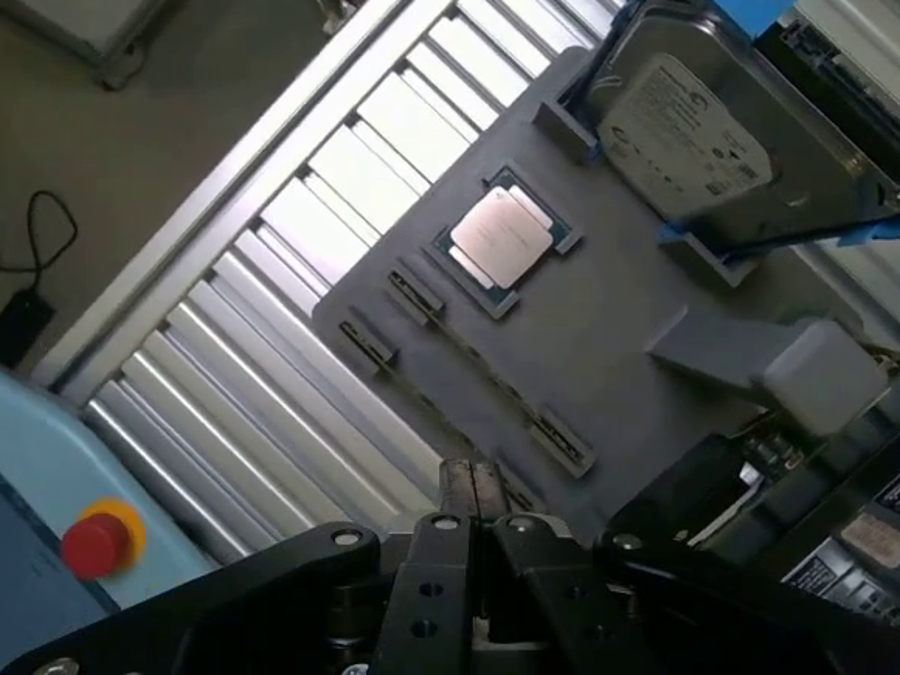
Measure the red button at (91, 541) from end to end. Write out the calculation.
True span ≈ 3.0 cm
Edges: (74, 524), (117, 567)
Apparent span = sqrt((117 - 74)^2 + (567 - 524)^2) = 61 px
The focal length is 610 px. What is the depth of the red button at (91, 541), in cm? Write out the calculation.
Depth = focal length * true span / apparent span = 610 * 3.0 / 61 = 30.0 cm
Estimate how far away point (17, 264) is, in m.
1.25
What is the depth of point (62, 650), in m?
0.07
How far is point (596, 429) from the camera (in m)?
0.33
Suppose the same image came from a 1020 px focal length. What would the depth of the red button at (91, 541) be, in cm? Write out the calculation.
Depth = focal length * true span / apparent span = 1020 * 3.0 / 61 = 50.2 cm
